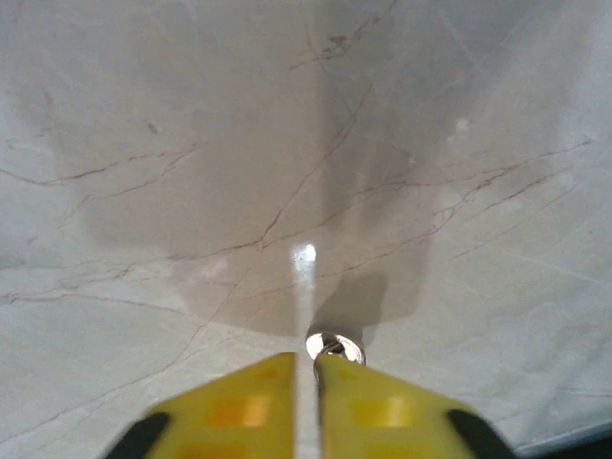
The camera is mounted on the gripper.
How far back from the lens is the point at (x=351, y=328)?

The camera is 100 mm from the point at (x=351, y=328).

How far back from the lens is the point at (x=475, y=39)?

The camera is 66 mm from the point at (x=475, y=39).

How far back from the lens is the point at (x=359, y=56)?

The camera is 67 mm from the point at (x=359, y=56).

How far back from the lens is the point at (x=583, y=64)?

The camera is 68 mm from the point at (x=583, y=64).

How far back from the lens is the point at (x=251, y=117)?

The camera is 73 mm from the point at (x=251, y=117).

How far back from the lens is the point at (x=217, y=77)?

The camera is 69 mm from the point at (x=217, y=77).

